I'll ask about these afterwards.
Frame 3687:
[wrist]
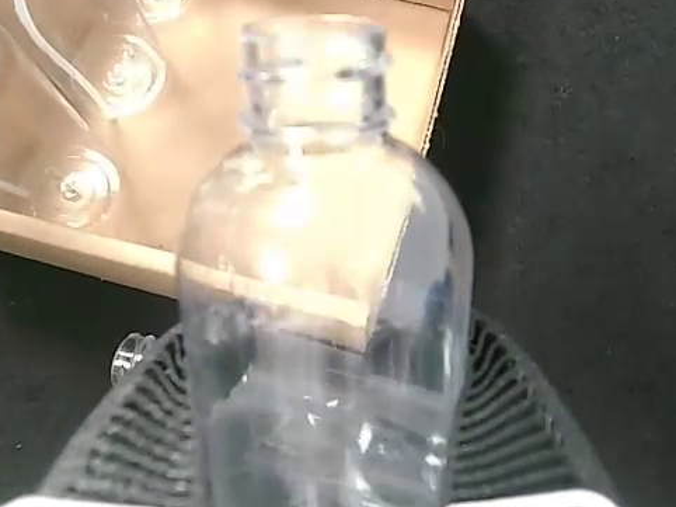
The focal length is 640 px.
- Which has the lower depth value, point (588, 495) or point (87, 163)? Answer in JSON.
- {"value": "point (588, 495)"}
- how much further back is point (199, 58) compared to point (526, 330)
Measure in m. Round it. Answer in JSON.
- {"value_m": 0.04}
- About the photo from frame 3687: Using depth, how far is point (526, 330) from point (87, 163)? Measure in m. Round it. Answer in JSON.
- {"value_m": 0.17}
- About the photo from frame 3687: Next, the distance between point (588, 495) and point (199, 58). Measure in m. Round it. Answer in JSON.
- {"value_m": 0.23}
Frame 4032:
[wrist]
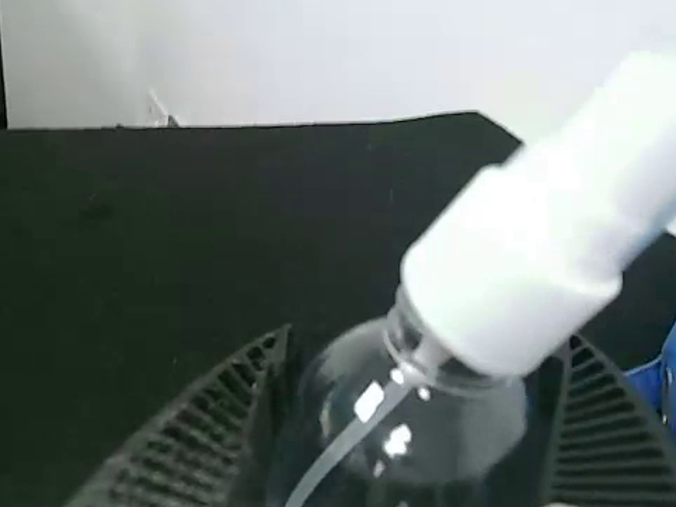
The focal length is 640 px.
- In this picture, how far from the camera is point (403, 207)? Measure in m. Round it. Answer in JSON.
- {"value_m": 0.33}
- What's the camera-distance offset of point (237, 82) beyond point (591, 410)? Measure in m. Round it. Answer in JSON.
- {"value_m": 0.90}
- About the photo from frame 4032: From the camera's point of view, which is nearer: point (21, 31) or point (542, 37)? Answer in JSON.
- {"value": "point (542, 37)"}
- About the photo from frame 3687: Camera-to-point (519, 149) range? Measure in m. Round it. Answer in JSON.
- {"value_m": 0.24}
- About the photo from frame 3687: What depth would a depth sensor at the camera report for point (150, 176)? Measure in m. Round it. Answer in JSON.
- {"value_m": 0.25}
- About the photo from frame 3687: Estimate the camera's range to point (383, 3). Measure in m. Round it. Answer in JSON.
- {"value_m": 0.27}
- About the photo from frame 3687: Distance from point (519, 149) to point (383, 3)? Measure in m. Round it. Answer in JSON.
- {"value_m": 0.09}
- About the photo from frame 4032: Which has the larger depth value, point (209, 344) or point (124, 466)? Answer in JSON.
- {"value": "point (209, 344)"}
